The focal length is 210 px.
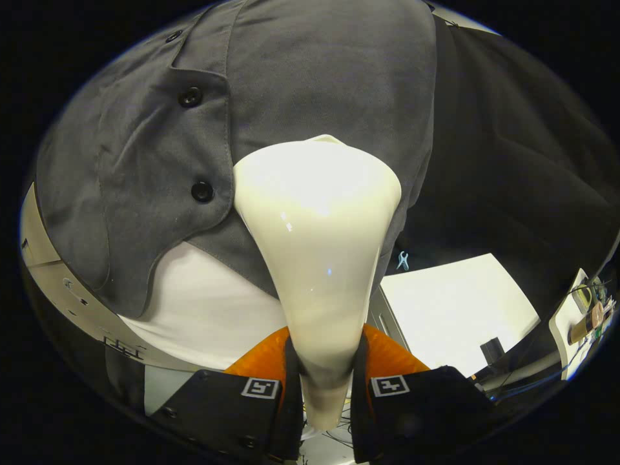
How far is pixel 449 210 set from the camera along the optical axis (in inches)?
34.64

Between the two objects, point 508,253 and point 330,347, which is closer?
point 330,347

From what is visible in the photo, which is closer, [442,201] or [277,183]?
[277,183]

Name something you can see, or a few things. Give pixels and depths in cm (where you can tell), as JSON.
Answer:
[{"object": "cream garment steamer", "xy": [316, 258]}, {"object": "grey buttoned shirt", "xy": [296, 84]}, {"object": "white tabletop", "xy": [457, 310], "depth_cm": 42.8}]

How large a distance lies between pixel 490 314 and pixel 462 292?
12.7 cm

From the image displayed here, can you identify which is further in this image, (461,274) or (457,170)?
(457,170)

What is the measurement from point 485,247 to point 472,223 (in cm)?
14.6

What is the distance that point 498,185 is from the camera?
1.996ft

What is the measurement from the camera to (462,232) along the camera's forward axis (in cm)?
84.0

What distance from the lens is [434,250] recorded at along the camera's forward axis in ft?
3.310

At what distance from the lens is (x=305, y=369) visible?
98 mm

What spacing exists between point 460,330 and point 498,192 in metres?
0.694

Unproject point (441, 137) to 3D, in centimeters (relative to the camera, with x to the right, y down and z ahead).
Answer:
(62.4, -54.7, 78.6)

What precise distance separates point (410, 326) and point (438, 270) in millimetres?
258

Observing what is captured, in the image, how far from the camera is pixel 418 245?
1094 mm

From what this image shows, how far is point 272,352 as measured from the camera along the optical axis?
3.81 inches

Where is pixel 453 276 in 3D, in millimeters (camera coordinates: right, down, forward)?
(449, 155, 544)

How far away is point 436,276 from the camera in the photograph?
560 millimetres
